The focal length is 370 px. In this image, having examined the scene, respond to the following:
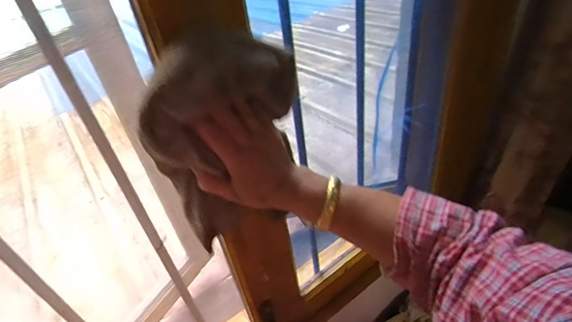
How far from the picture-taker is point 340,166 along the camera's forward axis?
1.089m

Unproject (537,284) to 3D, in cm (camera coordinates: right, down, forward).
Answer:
(17.7, 8.7, 26.0)

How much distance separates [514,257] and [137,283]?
84.7cm

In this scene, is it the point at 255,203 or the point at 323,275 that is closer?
the point at 255,203

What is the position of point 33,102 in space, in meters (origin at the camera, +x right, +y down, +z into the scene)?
(-1.382, -0.323, 2.017)

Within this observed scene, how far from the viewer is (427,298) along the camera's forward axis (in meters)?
0.366

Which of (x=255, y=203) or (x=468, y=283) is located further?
(x=255, y=203)

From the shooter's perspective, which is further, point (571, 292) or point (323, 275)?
point (323, 275)

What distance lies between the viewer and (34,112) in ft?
6.224

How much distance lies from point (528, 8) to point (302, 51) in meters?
1.276

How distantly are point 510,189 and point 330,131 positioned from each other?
0.597m

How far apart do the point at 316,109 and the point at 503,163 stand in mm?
737

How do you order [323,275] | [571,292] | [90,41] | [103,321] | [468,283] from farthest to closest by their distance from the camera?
[103,321] > [323,275] > [90,41] > [468,283] > [571,292]

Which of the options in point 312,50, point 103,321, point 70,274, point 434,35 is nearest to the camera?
point 434,35

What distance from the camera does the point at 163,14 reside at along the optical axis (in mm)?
300

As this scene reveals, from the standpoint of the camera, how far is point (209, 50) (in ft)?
1.065

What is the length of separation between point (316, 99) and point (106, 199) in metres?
0.830

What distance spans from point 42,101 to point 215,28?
2.095m

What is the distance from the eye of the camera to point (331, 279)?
71.5 centimetres

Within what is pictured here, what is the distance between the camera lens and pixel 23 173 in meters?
1.385

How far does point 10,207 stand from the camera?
1212 millimetres

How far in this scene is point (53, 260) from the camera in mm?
997

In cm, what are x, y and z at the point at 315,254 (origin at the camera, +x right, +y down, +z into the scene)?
(5.5, 17.5, 69.2)
